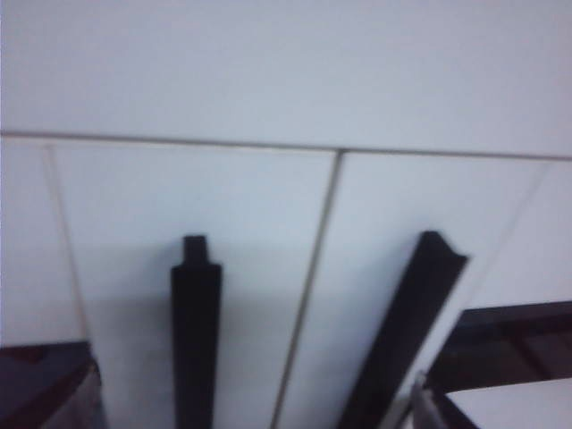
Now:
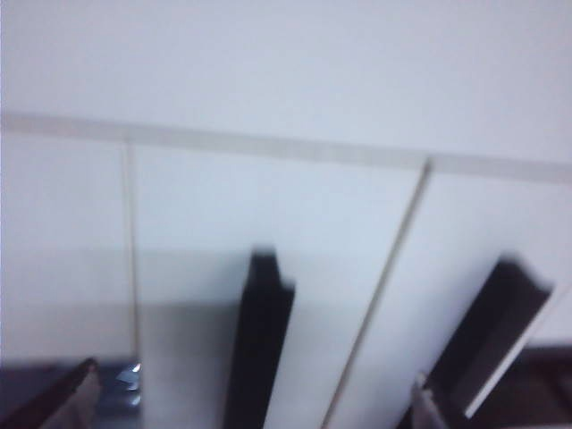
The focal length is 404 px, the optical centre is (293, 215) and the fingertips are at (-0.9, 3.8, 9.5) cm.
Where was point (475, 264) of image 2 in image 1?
[401, 237]
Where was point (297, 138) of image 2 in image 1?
[212, 139]
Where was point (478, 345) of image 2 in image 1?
[411, 310]
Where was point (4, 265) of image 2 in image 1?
out of view
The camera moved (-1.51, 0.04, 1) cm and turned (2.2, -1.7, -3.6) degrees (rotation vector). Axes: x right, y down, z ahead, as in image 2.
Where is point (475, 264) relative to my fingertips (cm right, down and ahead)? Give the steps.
Match in image 1: (401, 237)
Lens distortion: small
Without the rotation = (401, 237) rotated by (-2.2, 1.7, 3.6) degrees = (412, 260)
Disparity in x = 412 - 475 = -63 px
Pixels from centre = 412 - 293 = 119 px
Depth = (focal length × move right - pixels from centre × move ahead) / disparity = (404 × (-1.51) - 119 × 1) / (-63) = (-610.04 - 119) / (-63) = -729.04 / (-63) = 11.6 cm
Right of the camera = (x - centre x) × depth / focal length = (475 - 293) × 11.6 / 404 = 5.2 cm
Down from the camera = (y - centre y) × depth / focal length = (264 - 215) × 11.6 / 404 = 1.4 cm
Offset = (right, down, depth) - fingertips = (5.2, 1.4, 11.6) - (-0.9, 3.8, 9.5) = (6.1, -2.4, 2.1) cm
Would closing now pinch that exact spot? no
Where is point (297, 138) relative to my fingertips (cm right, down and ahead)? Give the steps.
Match in image 1: (212, 139)
Lens distortion: small
Without the rotation = (212, 139) rotated by (-2.2, 1.7, 3.6) degrees = (229, 151)
Disparity in x = 229 - 297 = -68 px
Pixels from centre = 229 - 293 = -64 px
Depth = (focal length × move right - pixels from centre × move ahead) / disparity = (404 × (-1.51) - (-64) × 1) / (-68) = (-610.04 - (-64)) / (-68) = -546.04 / (-68) = 8.0 cm
Right of the camera = (x - centre x) × depth / focal length = (297 - 293) × 8.0 / 404 = 0.1 cm
Down from the camera = (y - centre y) × depth / focal length = (138 - 215) × 8.0 / 404 = -1.5 cm
Offset = (right, down, depth) - fingertips = (0.1, -1.5, 8.0) - (-0.9, 3.8, 9.5) = (1.0, -5.3, -1.5) cm
Would closing now pinch that exact spot? no
